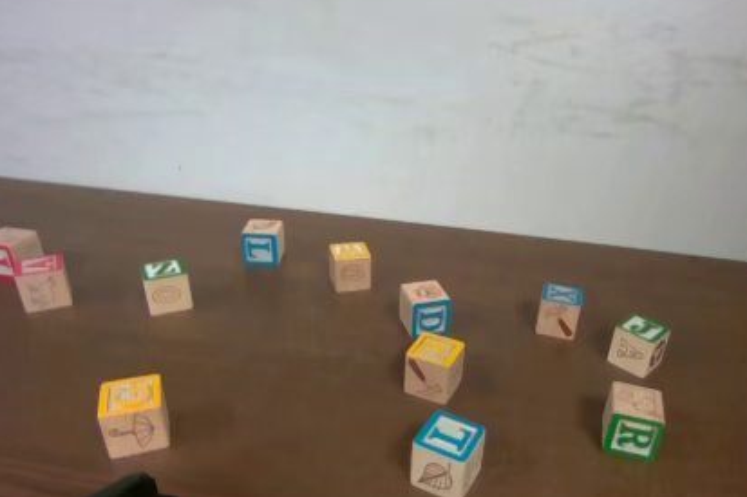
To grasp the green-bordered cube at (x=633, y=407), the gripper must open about 0.034 meters.
